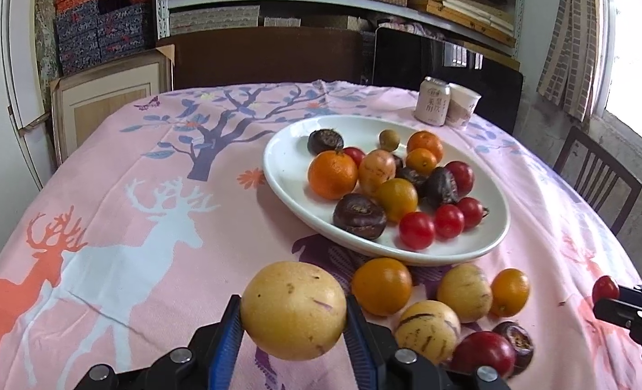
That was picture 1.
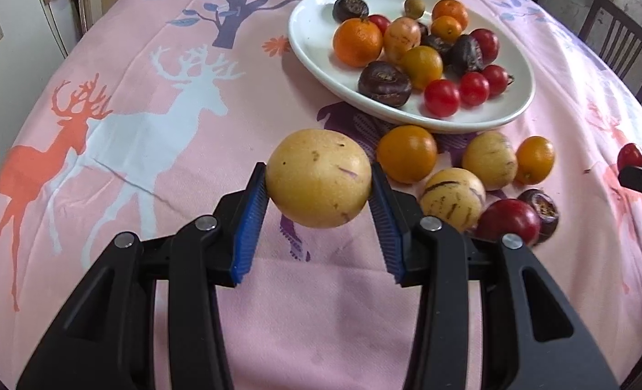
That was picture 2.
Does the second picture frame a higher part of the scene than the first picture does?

no

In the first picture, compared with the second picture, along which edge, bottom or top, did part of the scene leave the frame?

bottom

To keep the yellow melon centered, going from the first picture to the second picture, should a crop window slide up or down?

up

